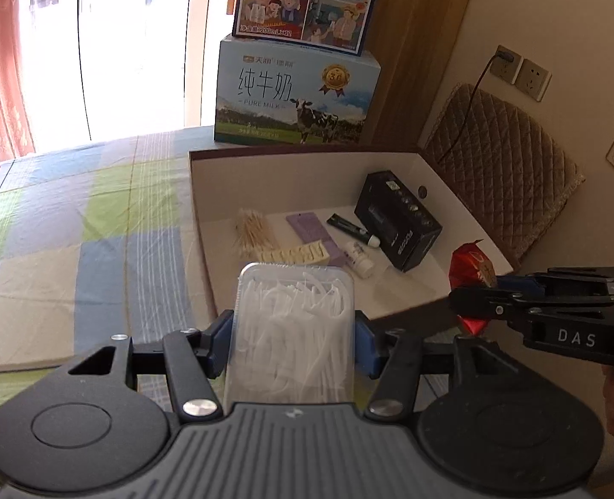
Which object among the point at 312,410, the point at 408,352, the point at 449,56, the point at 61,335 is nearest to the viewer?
the point at 312,410

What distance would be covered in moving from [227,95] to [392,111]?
516 millimetres

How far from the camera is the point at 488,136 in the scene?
68.1 centimetres

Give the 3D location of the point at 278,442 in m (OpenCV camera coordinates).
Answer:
(-0.005, 0.037, 0.052)

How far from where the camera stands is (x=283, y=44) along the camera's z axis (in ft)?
1.495

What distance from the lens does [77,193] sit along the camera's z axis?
0.417m

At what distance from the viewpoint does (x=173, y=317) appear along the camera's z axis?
0.331 metres

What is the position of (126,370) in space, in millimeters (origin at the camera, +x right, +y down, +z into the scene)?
(-49, 34, 72)

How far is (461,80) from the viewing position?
0.748 metres

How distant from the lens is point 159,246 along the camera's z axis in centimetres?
39.1

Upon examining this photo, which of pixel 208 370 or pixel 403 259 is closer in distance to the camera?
pixel 208 370

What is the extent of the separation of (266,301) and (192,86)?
168.1cm

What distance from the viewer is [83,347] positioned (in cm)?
27.5

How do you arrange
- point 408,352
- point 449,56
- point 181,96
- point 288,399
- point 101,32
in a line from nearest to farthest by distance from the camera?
point 408,352 → point 288,399 → point 449,56 → point 101,32 → point 181,96

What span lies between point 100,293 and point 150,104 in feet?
4.929

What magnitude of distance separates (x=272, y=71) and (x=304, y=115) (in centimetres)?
10.2

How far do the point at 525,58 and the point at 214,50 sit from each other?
55.09 inches

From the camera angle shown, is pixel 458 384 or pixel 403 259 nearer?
pixel 458 384

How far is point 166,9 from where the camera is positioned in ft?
3.576

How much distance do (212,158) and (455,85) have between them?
785 mm

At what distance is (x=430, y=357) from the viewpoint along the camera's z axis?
0.304 ft

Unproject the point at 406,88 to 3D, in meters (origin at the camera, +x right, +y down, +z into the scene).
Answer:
(0.285, -0.448, 0.782)

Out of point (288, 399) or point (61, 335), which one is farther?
point (61, 335)
